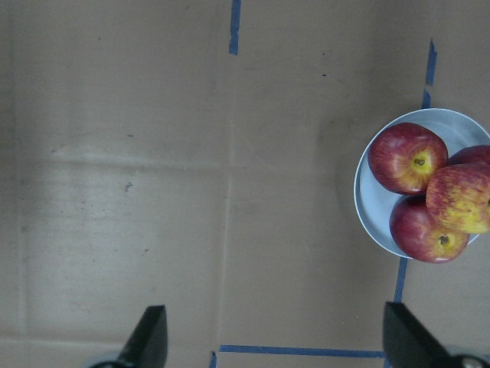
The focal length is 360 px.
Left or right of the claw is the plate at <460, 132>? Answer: Right
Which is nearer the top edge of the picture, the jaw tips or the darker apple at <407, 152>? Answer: The darker apple at <407, 152>
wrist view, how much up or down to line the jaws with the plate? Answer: 9.3 cm up
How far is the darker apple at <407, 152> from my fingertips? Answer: 27.1 cm
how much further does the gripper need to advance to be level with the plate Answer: 28.2 cm
